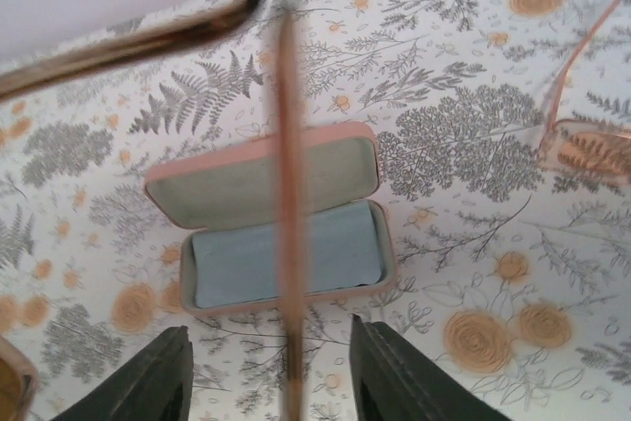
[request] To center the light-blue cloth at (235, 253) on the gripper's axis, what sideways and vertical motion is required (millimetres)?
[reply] It's 36 mm to the left and 86 mm down in the gripper's frame.
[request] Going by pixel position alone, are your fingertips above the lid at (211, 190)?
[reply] No.
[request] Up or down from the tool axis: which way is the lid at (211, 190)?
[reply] To aim directly at the lid at (211, 190), the end effector must shift, in its own frame, down.
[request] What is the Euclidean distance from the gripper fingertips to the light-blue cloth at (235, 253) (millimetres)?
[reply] Something like 207 mm.
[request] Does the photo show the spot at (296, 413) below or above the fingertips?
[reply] In the photo, the spot at (296, 413) is below the fingertips.
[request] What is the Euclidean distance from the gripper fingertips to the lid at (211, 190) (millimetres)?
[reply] Something like 190 mm.
